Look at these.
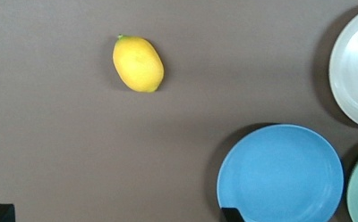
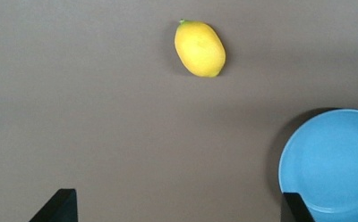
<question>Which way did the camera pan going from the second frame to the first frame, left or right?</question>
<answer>right</answer>
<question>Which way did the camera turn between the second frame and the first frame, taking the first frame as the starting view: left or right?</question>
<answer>left</answer>
